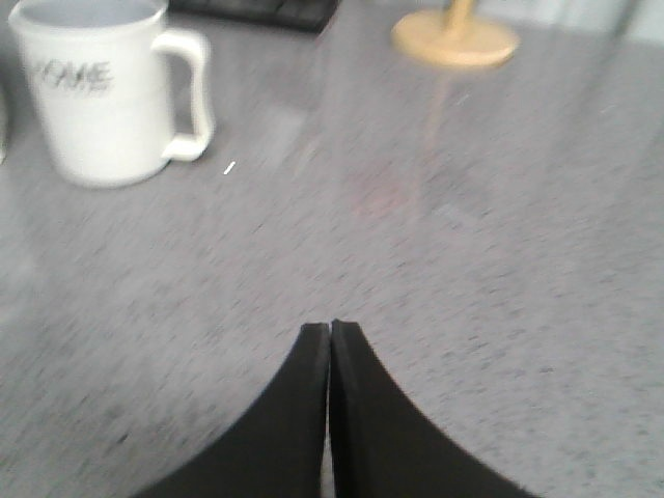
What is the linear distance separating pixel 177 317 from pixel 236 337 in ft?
0.106

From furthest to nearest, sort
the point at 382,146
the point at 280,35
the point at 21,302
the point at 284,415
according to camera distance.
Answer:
1. the point at 280,35
2. the point at 382,146
3. the point at 21,302
4. the point at 284,415

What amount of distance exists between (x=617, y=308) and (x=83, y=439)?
27.4cm

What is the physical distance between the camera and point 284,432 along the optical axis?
71mm

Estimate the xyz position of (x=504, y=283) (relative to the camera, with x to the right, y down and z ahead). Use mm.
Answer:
(101, 27, 294)

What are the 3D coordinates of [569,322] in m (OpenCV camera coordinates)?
(0.129, 0.046, 0.276)

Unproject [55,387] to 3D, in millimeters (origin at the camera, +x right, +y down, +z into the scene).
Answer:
(-119, 65, 224)

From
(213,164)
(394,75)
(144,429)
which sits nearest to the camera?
(144,429)

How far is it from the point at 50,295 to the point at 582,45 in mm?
619

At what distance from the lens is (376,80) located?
49.3cm

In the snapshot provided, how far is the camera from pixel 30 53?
281 millimetres

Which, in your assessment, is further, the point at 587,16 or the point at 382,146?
the point at 587,16

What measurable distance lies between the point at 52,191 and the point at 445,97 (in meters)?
0.339

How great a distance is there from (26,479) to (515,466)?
0.191 meters

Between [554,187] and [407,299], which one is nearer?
[407,299]

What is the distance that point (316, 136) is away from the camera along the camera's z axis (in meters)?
0.406

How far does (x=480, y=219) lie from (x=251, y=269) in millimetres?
156

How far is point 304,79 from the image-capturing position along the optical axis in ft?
1.579

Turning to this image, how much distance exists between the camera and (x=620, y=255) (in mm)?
322

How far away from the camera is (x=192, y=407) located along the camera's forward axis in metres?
0.221

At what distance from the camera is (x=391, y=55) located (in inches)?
21.37

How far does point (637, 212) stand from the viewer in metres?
0.360

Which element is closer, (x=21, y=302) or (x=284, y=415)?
(x=284, y=415)
